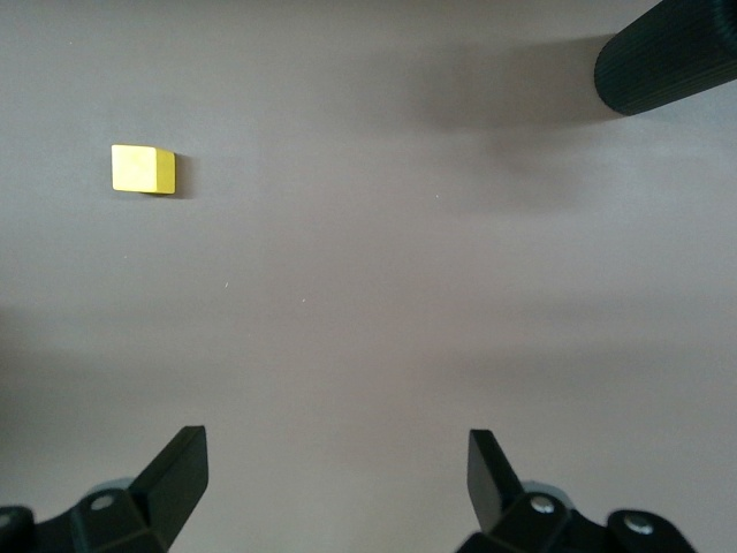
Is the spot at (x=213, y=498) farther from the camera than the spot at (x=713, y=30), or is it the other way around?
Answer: The spot at (x=213, y=498)
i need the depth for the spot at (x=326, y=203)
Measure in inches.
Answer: ~21.2 in
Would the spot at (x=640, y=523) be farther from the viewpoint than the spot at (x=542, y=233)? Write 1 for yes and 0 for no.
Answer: 0
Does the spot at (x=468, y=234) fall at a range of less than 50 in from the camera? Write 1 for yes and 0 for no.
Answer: 1
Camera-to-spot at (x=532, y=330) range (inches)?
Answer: ~21.9 in
